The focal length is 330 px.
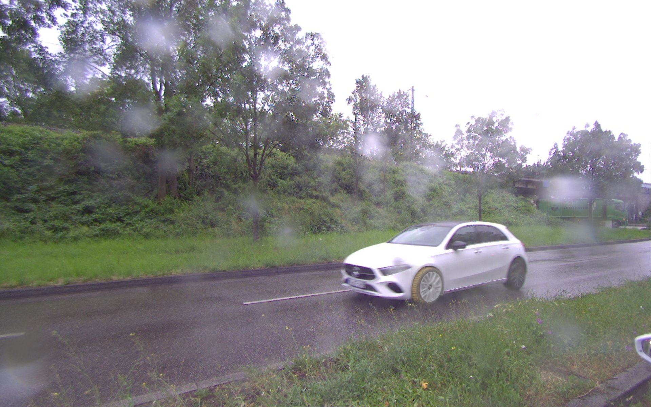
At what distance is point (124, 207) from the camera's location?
1555cm

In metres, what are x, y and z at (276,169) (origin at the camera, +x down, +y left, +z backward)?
(-2.42, 3.55, -23.04)

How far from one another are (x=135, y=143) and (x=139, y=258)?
48.5 feet

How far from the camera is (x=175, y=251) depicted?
10.9 m

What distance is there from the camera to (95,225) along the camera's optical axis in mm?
13194

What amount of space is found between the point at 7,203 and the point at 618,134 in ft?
126

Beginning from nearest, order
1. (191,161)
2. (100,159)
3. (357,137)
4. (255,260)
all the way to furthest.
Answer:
(255,260) → (100,159) → (191,161) → (357,137)

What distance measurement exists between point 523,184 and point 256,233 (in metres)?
47.1

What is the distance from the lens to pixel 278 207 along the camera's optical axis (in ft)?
64.4

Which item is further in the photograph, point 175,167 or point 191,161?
point 191,161

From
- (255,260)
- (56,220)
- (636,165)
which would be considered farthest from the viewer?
(636,165)

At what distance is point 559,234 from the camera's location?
19.5 meters

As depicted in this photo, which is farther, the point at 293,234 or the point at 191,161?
the point at 191,161

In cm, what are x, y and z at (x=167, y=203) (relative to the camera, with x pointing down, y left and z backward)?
(-11, 790, -1644)

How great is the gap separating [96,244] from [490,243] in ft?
39.8

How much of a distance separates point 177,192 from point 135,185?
1.97m

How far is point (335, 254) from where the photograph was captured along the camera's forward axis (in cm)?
1115

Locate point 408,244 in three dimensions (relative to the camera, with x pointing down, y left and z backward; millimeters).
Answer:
(765, -1666, -6887)

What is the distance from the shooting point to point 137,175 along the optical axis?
18.2 metres

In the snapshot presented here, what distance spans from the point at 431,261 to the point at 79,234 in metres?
13.0

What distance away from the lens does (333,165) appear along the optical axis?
2541 centimetres

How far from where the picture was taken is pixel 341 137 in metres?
60.2

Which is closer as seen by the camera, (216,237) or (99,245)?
(99,245)
